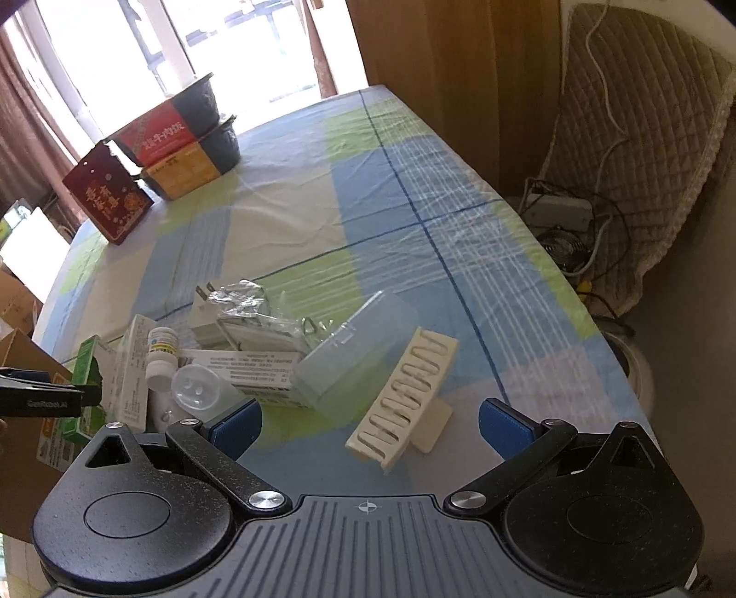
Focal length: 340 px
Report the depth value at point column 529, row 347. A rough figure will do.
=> 0.23 meters
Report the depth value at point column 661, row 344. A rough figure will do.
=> 0.50 meters
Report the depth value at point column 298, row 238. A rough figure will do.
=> 0.36 meters
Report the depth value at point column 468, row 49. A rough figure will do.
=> 0.55 meters
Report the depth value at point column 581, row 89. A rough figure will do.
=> 0.50 meters
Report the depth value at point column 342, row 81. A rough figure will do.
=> 0.95 meters
